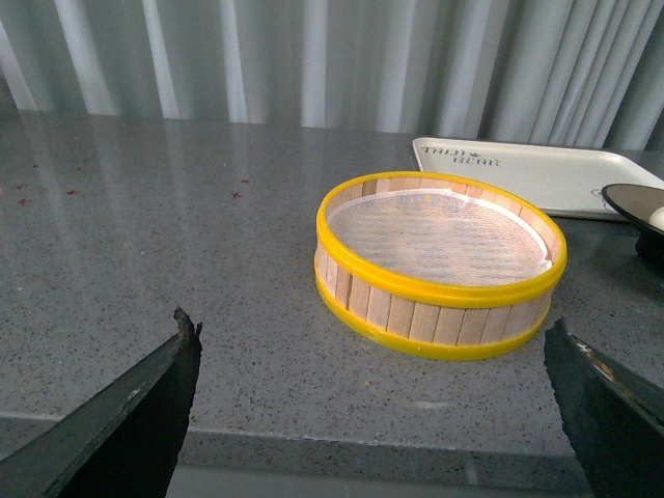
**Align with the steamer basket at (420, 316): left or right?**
Right

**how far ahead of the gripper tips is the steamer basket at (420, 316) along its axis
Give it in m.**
0.158 m

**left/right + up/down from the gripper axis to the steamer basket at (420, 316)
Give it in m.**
Right: 0.055 m / down: 0.118 m

